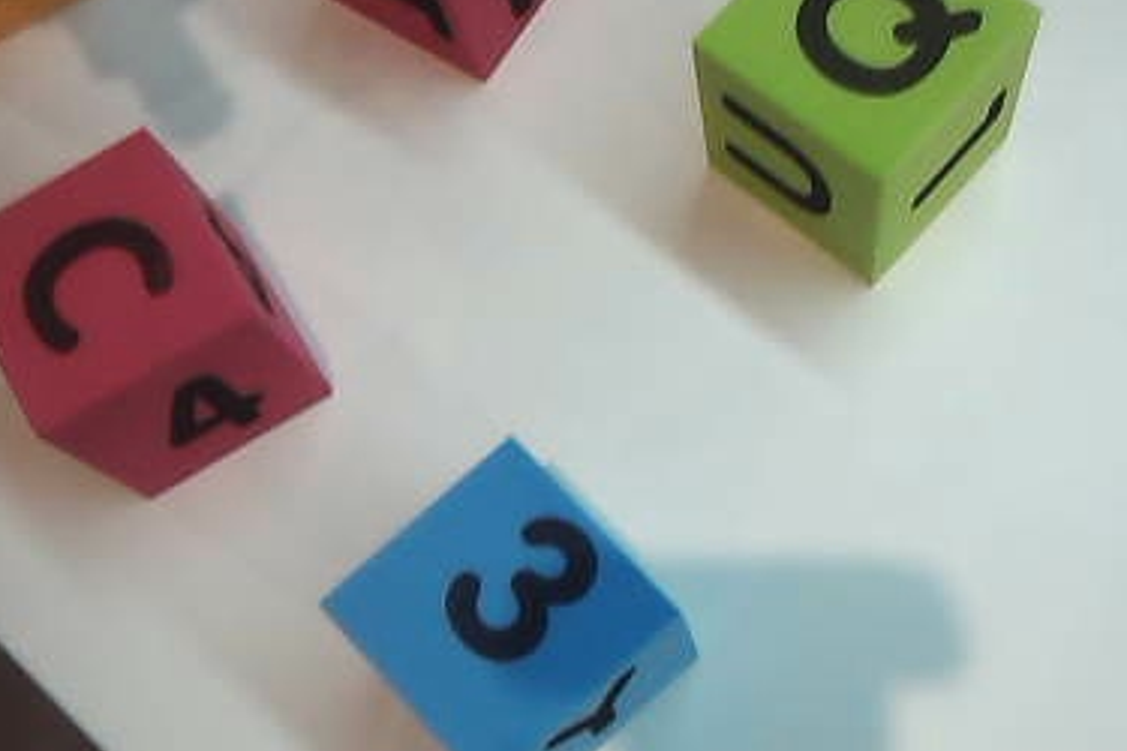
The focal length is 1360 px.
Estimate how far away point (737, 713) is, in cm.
30.2
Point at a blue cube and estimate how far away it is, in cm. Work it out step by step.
Location: (506, 611)
Edge pixels: (420, 517), (612, 733)
Apparent span = sqrt((612 - 420)**2 + (733 - 517)**2) = 289 px
Physical span ~ 6.0 cm
Depth = focal length * physical span / apparent span = 1360 * 6.0 / 289 = 28.2 cm
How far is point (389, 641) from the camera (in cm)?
26.0
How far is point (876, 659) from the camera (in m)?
0.302
